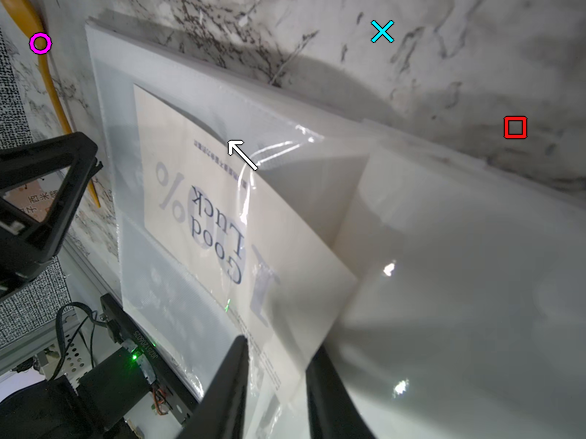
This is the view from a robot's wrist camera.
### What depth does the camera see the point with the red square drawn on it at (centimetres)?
~6.7 cm

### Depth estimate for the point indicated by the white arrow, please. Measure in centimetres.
~10.0 cm

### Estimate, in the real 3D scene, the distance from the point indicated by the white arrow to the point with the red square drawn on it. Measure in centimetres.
~9.0 cm

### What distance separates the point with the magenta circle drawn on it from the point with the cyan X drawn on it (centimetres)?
~27.4 cm

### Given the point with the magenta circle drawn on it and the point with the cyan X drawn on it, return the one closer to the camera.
the point with the cyan X drawn on it

